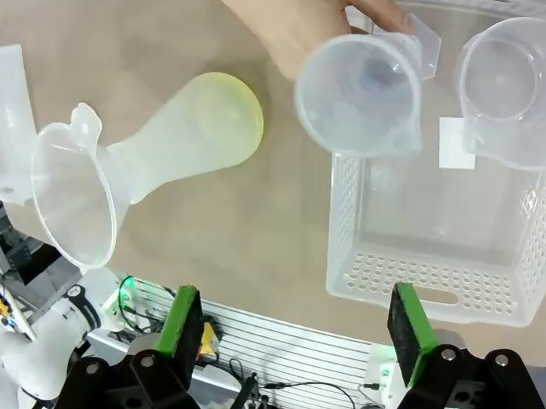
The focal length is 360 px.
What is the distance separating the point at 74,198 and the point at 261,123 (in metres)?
0.202

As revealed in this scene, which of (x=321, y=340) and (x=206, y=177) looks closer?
(x=206, y=177)

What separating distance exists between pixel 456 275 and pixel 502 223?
75 mm

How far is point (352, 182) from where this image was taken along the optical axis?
334mm

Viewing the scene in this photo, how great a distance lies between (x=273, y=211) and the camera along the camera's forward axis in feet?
1.403

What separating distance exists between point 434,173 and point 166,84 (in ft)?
1.034

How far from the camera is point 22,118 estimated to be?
1.733 feet

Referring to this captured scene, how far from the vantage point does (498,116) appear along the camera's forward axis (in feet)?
0.921

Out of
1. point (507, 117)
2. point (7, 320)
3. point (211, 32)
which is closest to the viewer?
point (507, 117)

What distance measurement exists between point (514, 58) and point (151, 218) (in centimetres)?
50.1

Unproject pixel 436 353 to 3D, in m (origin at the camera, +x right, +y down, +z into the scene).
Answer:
(0.050, 0.046, 0.096)

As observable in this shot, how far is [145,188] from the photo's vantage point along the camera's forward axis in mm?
258

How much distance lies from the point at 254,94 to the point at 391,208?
0.188 meters

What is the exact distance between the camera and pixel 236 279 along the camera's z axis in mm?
508

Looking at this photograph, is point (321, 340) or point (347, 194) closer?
point (347, 194)

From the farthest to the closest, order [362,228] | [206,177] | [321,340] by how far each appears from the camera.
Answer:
[321,340]
[206,177]
[362,228]

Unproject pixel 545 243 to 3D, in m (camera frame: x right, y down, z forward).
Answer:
(0.251, 0.037, 0.266)

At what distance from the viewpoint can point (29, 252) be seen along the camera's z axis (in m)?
1.587

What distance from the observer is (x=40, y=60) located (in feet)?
1.528

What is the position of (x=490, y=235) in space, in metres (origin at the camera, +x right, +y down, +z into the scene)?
(0.229, 0.034, 0.333)

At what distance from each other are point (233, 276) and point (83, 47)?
392 mm

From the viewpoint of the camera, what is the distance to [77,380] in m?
0.088

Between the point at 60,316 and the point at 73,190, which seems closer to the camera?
the point at 73,190
